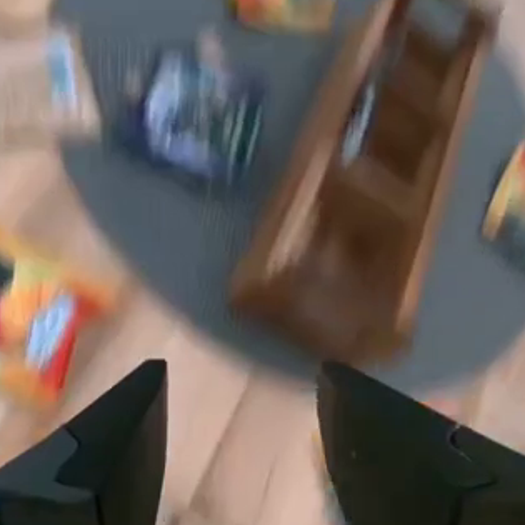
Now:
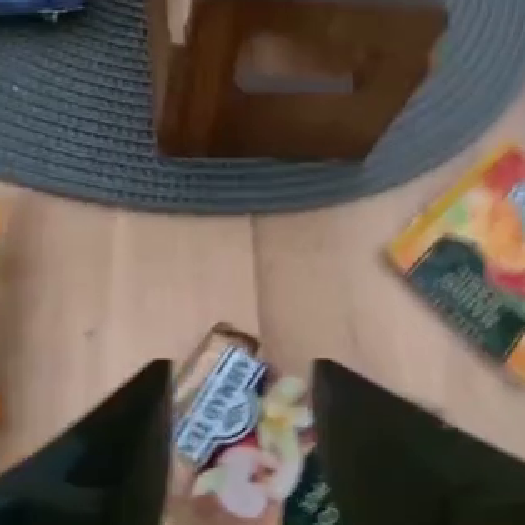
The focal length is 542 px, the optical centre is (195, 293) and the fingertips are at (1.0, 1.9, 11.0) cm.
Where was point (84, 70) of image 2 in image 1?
[208, 226]
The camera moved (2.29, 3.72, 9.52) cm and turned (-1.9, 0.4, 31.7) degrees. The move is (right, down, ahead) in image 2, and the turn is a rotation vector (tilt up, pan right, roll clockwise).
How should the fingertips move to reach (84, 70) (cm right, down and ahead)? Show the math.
Match in image 1: (208, 226)
Lens distortion: small
With the camera's turn undone = (208, 226) rotated by (1.9, -0.4, -31.7) degrees = (162, 213)
Parallax in y = 213 - 70 = 143 px
Pixels from centre = 213 - 293 = -80 px
Depth = (focal length * move down - pixels from centre * move ahead) / parallax = (542 * 3.72 - (-80) * 9.52) / 143 = (2016.24 - (-761.6)) / 143 = 2777.84 / 143 = 19.4 cm
Right of the camera = (x - centre x) * depth / focal length = (84 - 195) * 19.4 / 542 = -4.0 cm
Down from the camera = (y - centre y) * depth / focal length = (70 - 293) * 19.4 / 542 = -8.0 cm
From the fingertips = (right, down, depth) - fingertips = (-4.0, -8.0, 19.4) - (1.0, 1.9, 11.0) = (-5.0, -9.9, 8.4) cm
Would the fingertips close on that exact spot? no
